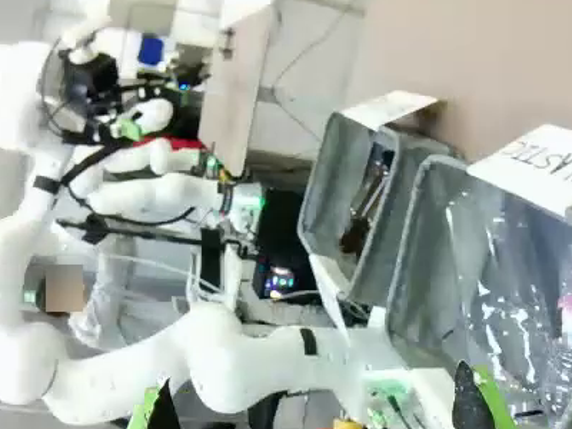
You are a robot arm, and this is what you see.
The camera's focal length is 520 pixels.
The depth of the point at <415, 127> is 25.0 inches.
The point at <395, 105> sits 23.7 inches from the camera.
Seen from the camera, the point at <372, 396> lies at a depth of 31.8 inches.
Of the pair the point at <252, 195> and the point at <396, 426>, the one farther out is the point at <252, 195>.
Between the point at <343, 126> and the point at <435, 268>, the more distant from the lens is the point at <343, 126>.
